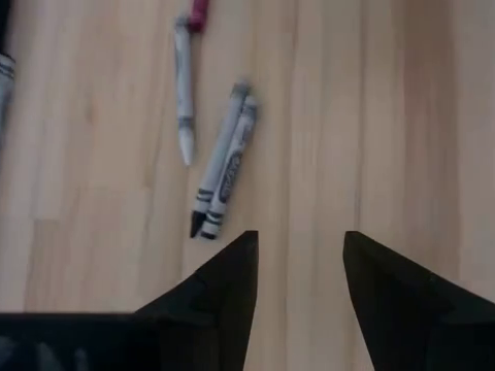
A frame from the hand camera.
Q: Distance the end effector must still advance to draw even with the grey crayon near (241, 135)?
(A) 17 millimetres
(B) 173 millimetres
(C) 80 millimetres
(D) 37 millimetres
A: (C)
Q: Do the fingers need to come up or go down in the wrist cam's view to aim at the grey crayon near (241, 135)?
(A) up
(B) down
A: (A)
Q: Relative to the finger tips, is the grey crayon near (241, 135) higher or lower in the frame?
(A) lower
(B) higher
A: (B)
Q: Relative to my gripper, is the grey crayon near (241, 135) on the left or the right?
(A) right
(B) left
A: (B)
